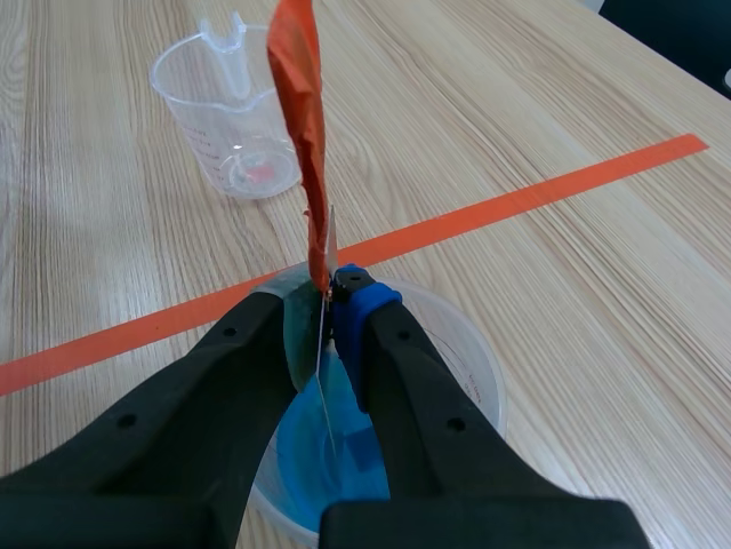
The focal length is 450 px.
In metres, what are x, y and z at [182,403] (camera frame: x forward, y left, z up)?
(0.068, 0.029, -0.020)

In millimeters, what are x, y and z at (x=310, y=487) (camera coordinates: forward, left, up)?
(180, 25, -87)

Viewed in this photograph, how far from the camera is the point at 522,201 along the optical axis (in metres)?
0.313

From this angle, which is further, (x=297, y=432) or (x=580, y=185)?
(x=580, y=185)

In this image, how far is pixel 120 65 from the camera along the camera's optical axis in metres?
0.428

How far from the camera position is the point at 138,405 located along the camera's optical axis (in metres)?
0.068

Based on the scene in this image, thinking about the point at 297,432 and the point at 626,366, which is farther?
the point at 626,366

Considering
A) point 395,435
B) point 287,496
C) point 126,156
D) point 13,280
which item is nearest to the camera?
point 395,435

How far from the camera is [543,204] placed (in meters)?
0.311

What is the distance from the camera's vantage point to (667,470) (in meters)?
0.211

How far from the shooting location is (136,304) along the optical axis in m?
0.273

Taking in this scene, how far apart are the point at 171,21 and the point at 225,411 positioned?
52.9 centimetres

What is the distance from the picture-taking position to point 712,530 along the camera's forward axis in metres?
0.197

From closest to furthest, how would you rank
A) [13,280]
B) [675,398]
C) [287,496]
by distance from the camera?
1. [287,496]
2. [675,398]
3. [13,280]

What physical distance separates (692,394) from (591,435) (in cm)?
6.2

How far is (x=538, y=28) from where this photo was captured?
44.7 cm

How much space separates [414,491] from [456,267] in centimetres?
22.2

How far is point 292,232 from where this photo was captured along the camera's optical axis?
0.995 ft

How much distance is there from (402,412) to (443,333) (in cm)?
18.6

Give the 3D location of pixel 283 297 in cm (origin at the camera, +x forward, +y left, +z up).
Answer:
(10.2, 2.0, -0.6)

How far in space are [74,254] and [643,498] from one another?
0.359 metres

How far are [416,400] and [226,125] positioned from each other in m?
0.222

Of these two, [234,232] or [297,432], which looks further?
[234,232]
